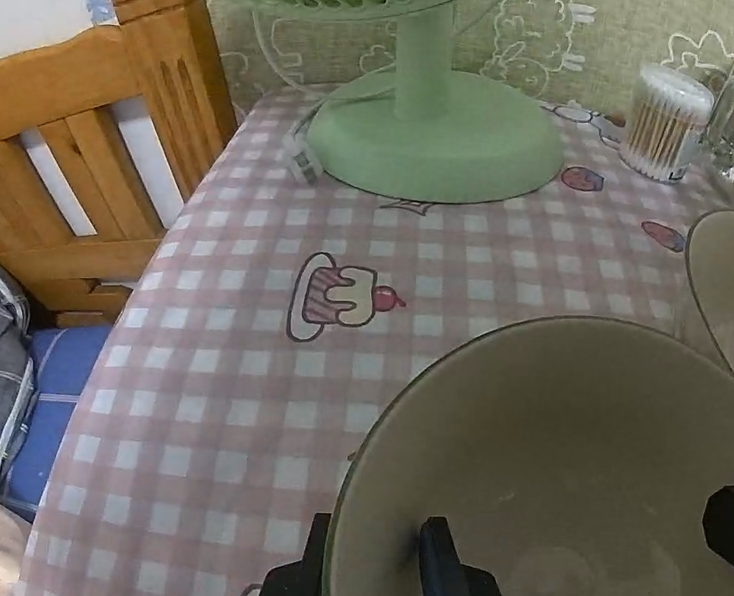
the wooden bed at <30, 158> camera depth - 47.3 centimetres
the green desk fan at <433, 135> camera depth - 27.6 centimetres
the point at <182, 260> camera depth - 24.3 centimetres
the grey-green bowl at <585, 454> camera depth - 12.1 centimetres
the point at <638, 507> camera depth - 11.6 centimetres
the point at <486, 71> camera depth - 36.1 centimetres
